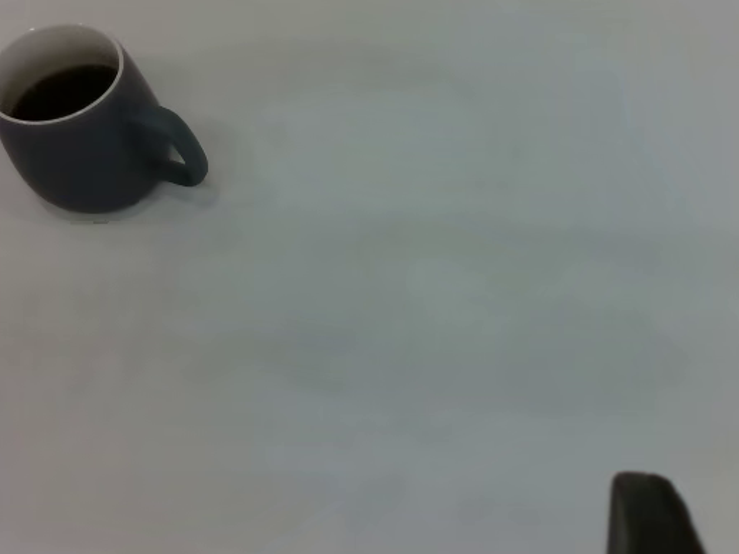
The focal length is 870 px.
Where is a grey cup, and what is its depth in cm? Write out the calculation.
Position in the image: (79, 144)
Edge pixels: (25, 178), (145, 80)
Apparent span = sqrt((145 - 25)^2 + (178 - 80)^2) = 155 px
Actual span: about 9.8 cm
Depth = focal length * actual span / apparent span = 870 * 9.8 / 155 = 55.0 cm
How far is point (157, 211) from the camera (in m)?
0.58
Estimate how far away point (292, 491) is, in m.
0.48
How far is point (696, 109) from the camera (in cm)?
62.2
